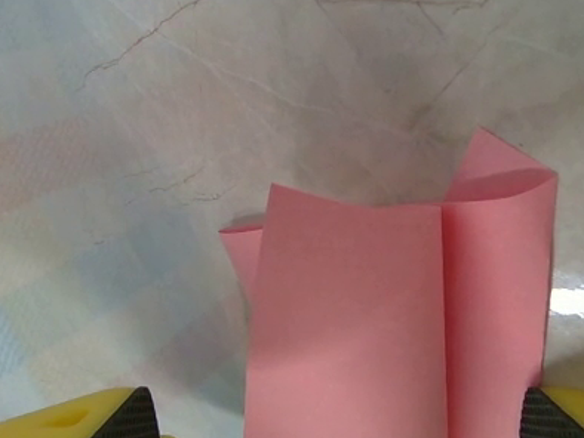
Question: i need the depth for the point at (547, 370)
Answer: 8.6 cm

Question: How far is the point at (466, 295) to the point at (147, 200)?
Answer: 9.2 cm

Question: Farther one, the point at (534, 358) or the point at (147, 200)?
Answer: the point at (147, 200)

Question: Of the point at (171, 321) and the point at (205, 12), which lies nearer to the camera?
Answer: the point at (205, 12)

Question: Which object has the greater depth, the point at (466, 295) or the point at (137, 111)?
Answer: the point at (137, 111)

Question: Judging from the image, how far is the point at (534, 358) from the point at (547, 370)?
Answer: 0.4 cm

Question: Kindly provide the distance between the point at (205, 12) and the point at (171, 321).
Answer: 10.1 cm

